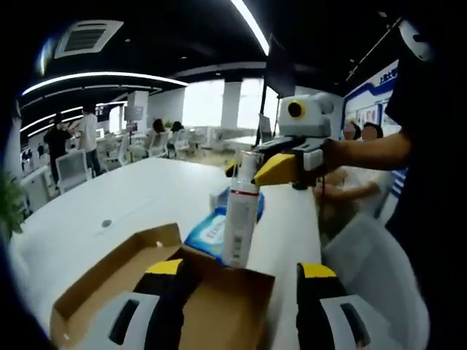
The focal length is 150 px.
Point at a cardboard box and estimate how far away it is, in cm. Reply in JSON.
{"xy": [224, 311], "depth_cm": 20.3}
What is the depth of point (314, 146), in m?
0.165
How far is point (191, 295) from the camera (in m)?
0.223
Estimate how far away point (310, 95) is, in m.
0.174
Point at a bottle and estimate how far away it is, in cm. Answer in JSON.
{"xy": [244, 197], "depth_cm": 14.3}
